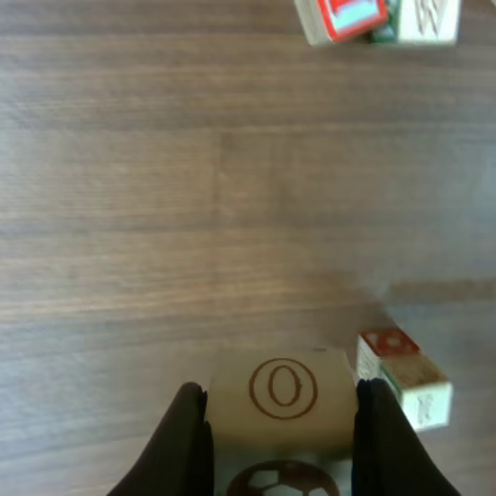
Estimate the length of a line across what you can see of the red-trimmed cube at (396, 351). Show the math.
Actual size ≈ 4.0 cm
Opposite edges: (356, 356), (419, 349)
Apparent size = sqrt((419 - 356)^2 + (356 - 349)^2) = 63 px
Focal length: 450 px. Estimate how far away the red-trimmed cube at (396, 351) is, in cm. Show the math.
Distance = focal length * actual size / apparent size = 450 * 4.0 / 63 = 28.6 cm
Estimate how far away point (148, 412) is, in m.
0.271
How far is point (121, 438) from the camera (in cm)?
27.3
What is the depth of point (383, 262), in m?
0.276
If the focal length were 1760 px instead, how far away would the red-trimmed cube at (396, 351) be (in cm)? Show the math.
Distance = focal length * actual size / apparent size = 1760 * 4.0 / 63 = 111.7 cm
